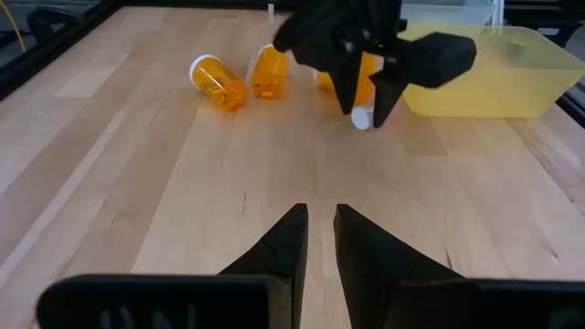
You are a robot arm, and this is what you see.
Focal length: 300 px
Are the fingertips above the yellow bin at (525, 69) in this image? No
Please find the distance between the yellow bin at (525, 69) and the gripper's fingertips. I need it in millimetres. 338 mm
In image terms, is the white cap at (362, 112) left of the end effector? No
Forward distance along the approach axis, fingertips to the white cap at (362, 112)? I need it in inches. 9.4 in
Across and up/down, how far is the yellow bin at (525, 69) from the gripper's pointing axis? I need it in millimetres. Right by 236 mm and up by 47 mm
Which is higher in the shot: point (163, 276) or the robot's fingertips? The robot's fingertips
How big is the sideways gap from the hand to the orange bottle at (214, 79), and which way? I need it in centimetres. Left by 10.7 cm
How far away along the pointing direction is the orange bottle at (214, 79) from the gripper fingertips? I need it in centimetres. 26.8 cm
